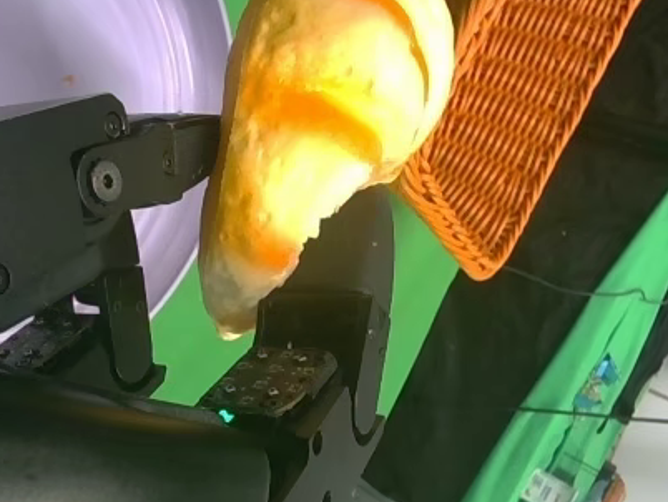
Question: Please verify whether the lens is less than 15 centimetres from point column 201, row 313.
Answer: no

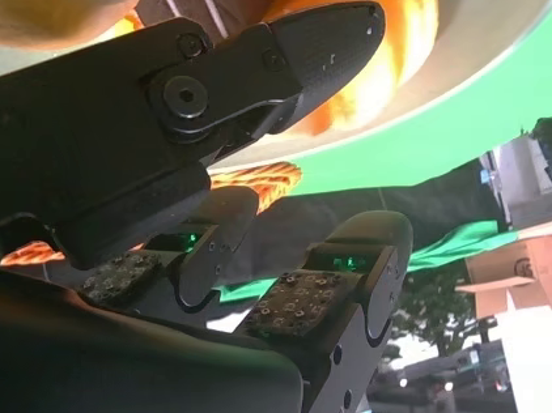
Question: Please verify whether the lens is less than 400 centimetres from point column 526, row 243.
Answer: yes

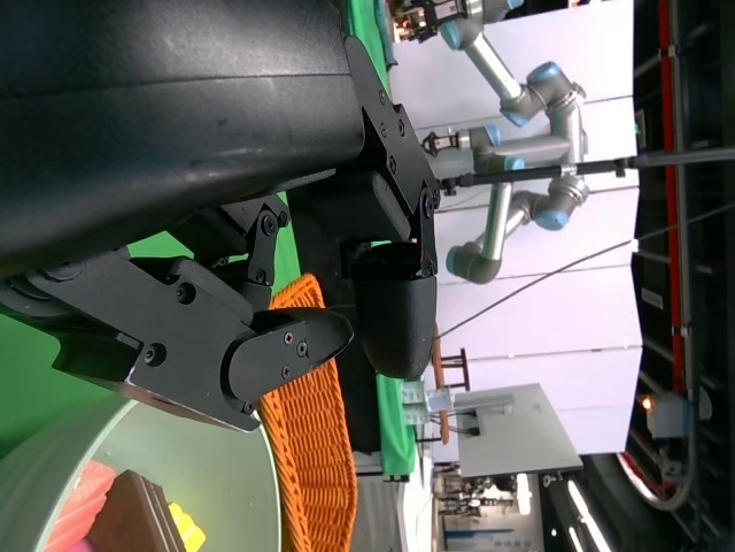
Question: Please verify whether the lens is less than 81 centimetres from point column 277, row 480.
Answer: yes

